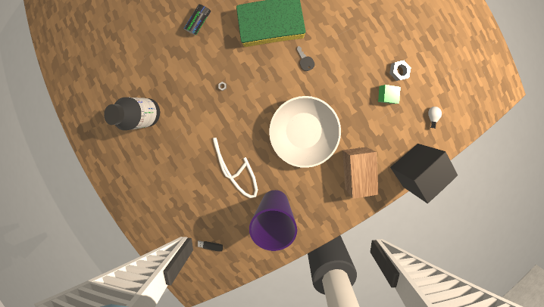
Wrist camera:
From the lens, the block at 361,172 is about 39.2 cm away.
From where the picture was taken, the point at 523,34 is about 108.2 cm away.
Depth-wise, of the cup at 273,223 and the point at 67,181, the nearer is the cup at 273,223.
